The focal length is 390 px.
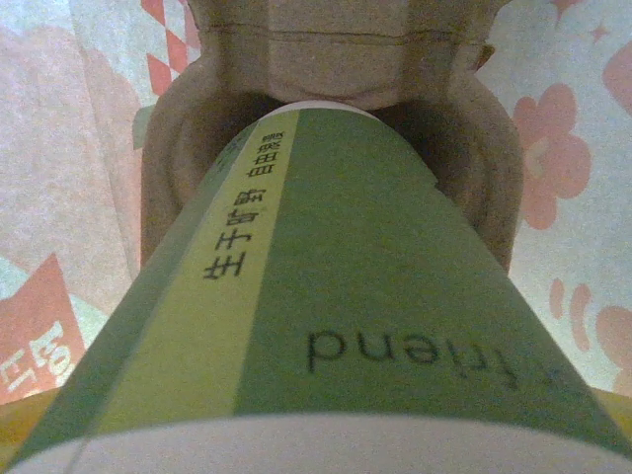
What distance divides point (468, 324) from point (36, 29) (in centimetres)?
16.1

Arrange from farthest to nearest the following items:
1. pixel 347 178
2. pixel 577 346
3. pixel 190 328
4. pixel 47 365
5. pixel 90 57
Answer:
1. pixel 47 365
2. pixel 577 346
3. pixel 90 57
4. pixel 347 178
5. pixel 190 328

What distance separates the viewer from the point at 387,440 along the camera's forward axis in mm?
45

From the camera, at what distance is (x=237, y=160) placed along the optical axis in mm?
105

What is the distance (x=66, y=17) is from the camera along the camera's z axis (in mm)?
128

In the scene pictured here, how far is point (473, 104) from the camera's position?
134mm

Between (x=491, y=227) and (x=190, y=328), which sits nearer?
(x=190, y=328)

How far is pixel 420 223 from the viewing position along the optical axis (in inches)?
3.20

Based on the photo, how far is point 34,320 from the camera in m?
0.184

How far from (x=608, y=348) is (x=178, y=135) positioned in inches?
7.53

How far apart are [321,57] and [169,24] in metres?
0.052

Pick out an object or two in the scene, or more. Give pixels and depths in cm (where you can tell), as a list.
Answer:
- brown holder (493,178): 14.4 cm
- bag walls (573,148)
- takeout coffee (374,296): 6.3 cm

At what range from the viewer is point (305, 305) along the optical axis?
0.061 metres

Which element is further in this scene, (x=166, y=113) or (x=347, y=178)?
(x=166, y=113)

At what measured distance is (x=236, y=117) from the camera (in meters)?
0.146

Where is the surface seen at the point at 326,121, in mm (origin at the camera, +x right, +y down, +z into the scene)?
(4, -34, 114)

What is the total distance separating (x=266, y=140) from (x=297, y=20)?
0.151ft

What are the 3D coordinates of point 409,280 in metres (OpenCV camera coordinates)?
(0.017, 0.007, 0.067)
